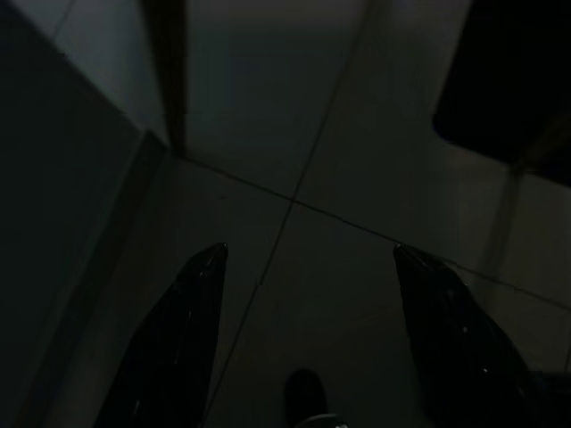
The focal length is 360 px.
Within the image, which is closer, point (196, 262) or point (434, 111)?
point (196, 262)

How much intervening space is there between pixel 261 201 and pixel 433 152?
375 mm

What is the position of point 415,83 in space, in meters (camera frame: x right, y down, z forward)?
(0.276, -0.281, 0.768)

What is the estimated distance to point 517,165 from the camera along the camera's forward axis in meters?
0.753

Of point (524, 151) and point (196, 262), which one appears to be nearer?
point (196, 262)

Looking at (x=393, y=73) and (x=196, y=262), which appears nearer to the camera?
(x=196, y=262)

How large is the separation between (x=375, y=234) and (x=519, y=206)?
321 millimetres

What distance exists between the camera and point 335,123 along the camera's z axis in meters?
0.742

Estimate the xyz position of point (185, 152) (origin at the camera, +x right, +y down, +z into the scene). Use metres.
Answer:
(-0.203, -0.123, 0.712)

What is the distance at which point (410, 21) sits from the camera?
0.785 meters

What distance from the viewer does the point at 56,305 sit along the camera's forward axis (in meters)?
0.601

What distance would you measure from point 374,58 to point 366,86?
0.068 m

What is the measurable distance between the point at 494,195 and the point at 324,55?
0.467 metres

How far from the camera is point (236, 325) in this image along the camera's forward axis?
25.93 inches

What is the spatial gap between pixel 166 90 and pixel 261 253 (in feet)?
1.082

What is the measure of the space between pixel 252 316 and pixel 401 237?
32.7 cm

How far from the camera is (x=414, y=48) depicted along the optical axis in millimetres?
777

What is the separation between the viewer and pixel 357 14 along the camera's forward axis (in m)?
0.785

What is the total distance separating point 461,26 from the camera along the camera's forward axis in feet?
2.569

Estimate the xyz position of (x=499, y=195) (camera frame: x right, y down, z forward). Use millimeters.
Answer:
(444, -37, 745)

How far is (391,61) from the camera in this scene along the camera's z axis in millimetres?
773
